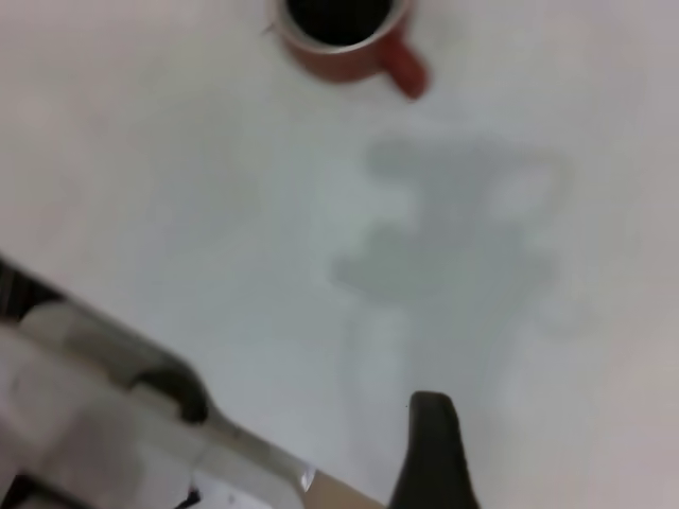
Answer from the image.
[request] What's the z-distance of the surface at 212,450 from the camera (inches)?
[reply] 19.6 inches.
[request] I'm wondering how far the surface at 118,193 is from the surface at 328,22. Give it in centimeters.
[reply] 21.2 centimeters.
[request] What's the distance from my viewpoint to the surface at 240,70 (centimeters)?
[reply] 48.6 centimeters.
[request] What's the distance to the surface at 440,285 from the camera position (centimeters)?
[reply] 49.5 centimeters.
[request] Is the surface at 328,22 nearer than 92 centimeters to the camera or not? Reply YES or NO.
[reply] YES.
